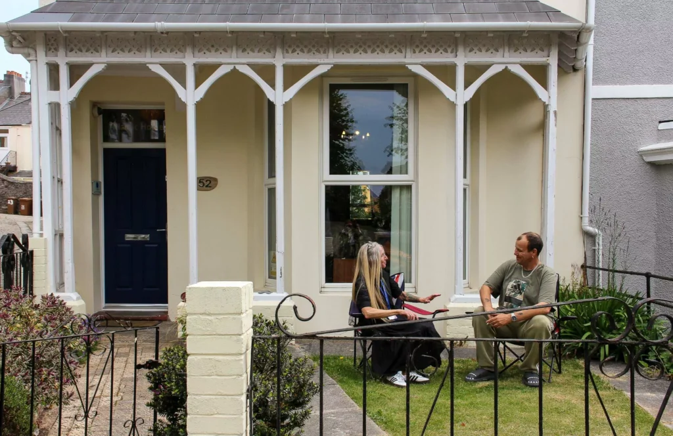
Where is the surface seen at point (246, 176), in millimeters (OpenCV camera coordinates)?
(-1178, -535, 7363)

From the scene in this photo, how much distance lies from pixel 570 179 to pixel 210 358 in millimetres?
5604

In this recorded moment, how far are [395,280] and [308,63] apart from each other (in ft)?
8.28

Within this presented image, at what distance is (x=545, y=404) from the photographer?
4309mm

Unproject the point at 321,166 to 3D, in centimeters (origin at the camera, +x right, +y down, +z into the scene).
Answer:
(-18, -61, 671)

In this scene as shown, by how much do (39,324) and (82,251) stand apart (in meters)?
2.59

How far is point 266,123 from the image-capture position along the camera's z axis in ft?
23.8

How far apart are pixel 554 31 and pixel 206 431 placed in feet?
17.3

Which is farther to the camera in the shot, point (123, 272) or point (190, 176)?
point (123, 272)

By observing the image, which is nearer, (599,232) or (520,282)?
(520,282)

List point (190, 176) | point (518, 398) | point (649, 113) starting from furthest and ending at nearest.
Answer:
point (649, 113) → point (190, 176) → point (518, 398)

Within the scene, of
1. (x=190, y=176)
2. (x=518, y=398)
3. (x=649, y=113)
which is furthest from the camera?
(x=649, y=113)

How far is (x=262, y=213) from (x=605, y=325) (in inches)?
164

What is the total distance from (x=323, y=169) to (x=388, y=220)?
0.99 m

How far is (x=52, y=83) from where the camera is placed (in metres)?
6.63

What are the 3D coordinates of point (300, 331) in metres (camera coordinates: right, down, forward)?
(-0.42, 1.32, 6.56)

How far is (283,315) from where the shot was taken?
246 inches

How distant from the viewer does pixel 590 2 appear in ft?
23.1

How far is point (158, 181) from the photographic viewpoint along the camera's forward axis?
7715mm

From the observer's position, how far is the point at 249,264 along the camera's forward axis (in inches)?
291

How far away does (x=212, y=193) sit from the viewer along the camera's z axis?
737cm

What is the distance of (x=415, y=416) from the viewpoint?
408 cm
